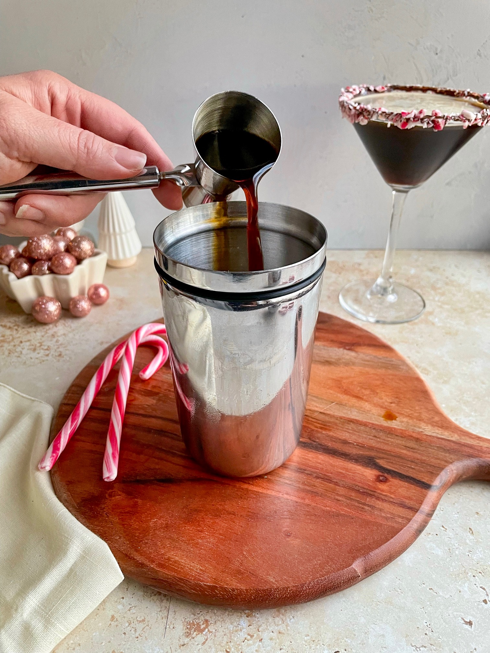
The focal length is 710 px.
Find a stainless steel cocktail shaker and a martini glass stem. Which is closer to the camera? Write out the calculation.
Stainless steel cocktail shaker: pixel (239, 329), depth ≈ 33.7 cm
Martini glass stem: pixel (391, 247), depth ≈ 56.5 cm
Comparison: 33.7 < 56.5
Closer to the camera: stainless steel cocktail shaker
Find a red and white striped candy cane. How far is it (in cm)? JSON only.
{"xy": [123, 398], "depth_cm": 42.5}
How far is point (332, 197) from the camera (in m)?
0.613
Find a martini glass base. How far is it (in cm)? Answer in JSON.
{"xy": [381, 303], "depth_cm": 56.5}
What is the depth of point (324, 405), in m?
0.441
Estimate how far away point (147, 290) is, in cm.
58.7
